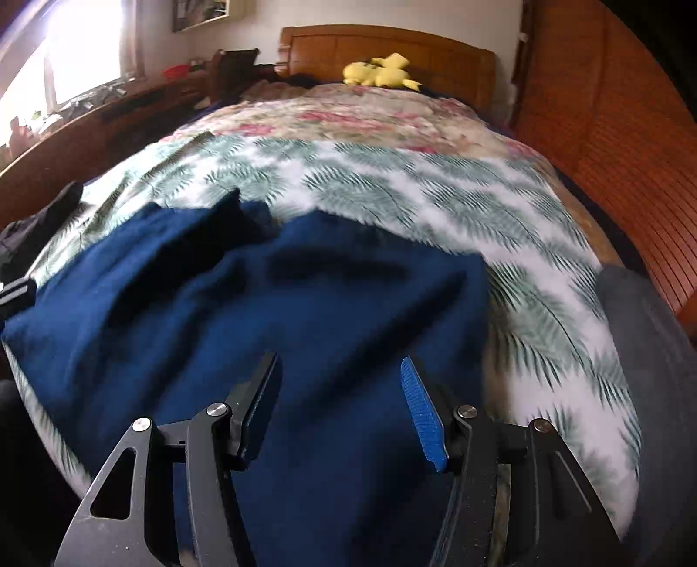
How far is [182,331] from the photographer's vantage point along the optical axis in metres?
0.17

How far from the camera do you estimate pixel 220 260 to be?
9.31 inches

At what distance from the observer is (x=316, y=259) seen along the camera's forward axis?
23.7 cm

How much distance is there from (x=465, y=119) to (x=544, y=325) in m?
1.25

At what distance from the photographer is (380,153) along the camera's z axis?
21.49 inches

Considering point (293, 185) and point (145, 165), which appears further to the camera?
point (145, 165)

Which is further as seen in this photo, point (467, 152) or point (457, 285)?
point (467, 152)

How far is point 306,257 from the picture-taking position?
23.6 centimetres

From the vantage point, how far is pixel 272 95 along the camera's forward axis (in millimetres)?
1167

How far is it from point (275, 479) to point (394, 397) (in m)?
0.09

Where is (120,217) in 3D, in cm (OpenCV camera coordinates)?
(-39.8, -13.1, 35.2)

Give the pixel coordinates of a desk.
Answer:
(109,114)

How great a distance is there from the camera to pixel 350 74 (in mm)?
1218

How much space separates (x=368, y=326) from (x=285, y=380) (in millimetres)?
69

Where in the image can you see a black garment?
[39,223]

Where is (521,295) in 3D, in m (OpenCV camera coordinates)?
(0.210, 0.006, 0.261)

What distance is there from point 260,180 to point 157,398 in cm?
40.2

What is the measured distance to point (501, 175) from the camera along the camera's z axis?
46.5 cm
